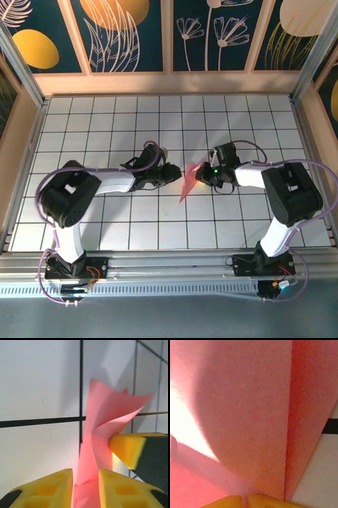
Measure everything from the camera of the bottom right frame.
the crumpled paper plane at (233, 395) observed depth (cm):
8.4
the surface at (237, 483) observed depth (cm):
9.6
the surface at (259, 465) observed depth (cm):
8.7
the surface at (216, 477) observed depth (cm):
10.1
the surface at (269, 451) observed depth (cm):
8.4
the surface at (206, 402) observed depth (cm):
9.0
